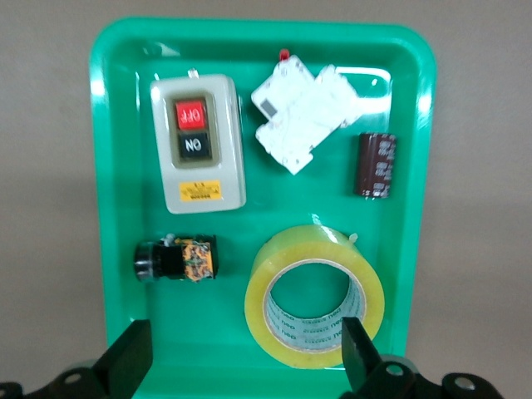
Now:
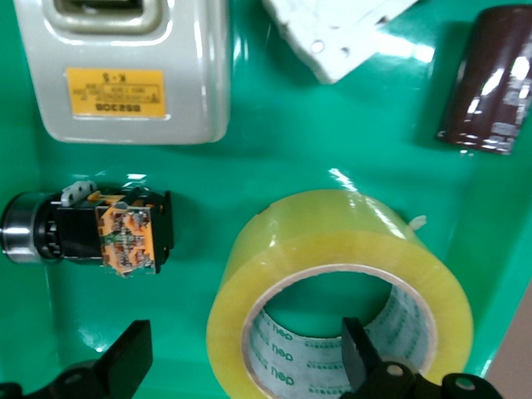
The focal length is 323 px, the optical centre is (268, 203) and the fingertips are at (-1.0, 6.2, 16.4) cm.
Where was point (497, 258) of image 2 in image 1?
[396, 253]
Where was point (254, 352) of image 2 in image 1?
[271, 319]
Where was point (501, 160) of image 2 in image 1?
[389, 200]
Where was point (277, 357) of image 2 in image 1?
[285, 326]
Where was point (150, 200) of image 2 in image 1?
[207, 240]
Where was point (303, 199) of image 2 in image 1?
[289, 232]
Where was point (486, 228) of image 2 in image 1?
[389, 237]
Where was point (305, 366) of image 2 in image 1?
[302, 331]
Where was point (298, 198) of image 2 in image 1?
[286, 231]
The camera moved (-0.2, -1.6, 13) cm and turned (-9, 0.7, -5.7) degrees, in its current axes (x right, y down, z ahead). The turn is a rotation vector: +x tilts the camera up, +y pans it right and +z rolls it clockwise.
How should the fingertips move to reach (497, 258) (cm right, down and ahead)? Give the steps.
Same point in image 1: (396, 253)
Lens distortion: small
With the camera's turn undone = (396, 253) rotated by (9, -0.7, 5.7) degrees = (387, 214)
Disparity in x = 387 - 497 = -110 px
Pixels from centre = 387 - 268 = 119 px
Depth = (focal length * move right - pixels from centre * move ahead) / disparity = (323 * (-0.2) - 119 * 13) / (-110) = (-64.6 - 1547) / (-110) = -1611.6 / (-110) = 14.7 cm
Right of the camera: about 10.6 cm
Down from the camera: about 2.6 cm
From the fingertips = (right, down, depth) - fingertips = (10.6, 2.6, 14.7) - (-1.0, 6.2, 16.4) = (11.6, -3.6, -1.7) cm
Between the fingers? no
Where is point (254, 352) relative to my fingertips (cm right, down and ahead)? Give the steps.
Same point in image 1: (271, 319)
Lens distortion: small
With the camera's turn undone = (271, 319) rotated by (9, -0.7, 5.7) degrees = (258, 264)
Disparity in y = 264 - 352 = -88 px
Pixels from centre = 264 - 203 = 61 px
Depth = (focal length * move down - pixels from centre * move ahead) / disparity = (323 * (-1.6) - 61 * 13) / (-88) = (-516.8 - 793) / (-88) = -1309.8 / (-88) = 14.9 cm
Right of the camera = (x - centre x) * depth / focal length = (254 - 268) * 14.9 / 323 = -0.6 cm
Down from the camera = (y - centre y) * depth / focal length = (352 - 203) * 14.9 / 323 = 6.9 cm
From the fingertips = (right, down, depth) - fingertips = (-0.6, 6.9, 14.9) - (-1.0, 6.2, 16.4) = (0.4, 0.7, -1.5) cm
Between the fingers? yes
